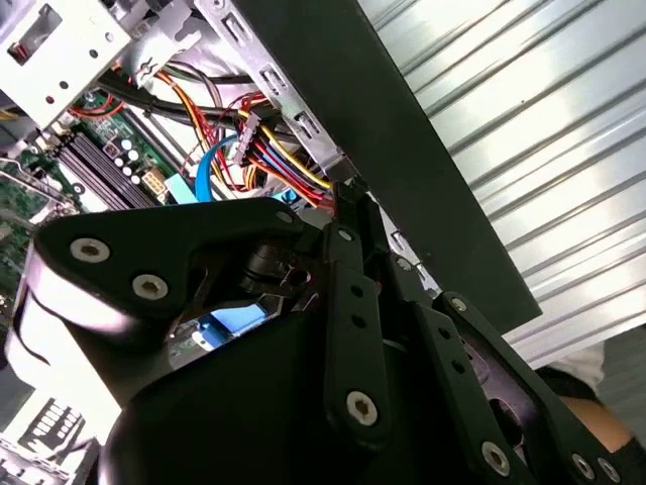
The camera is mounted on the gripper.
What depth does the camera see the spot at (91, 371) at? Approx. 6.7 cm
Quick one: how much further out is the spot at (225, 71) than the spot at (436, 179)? Approx. 13.9 cm
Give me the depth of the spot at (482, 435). Approx. 7.0 cm
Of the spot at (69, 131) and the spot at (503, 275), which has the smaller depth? The spot at (503, 275)
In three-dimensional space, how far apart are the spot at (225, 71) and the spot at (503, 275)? Approx. 25.0 cm
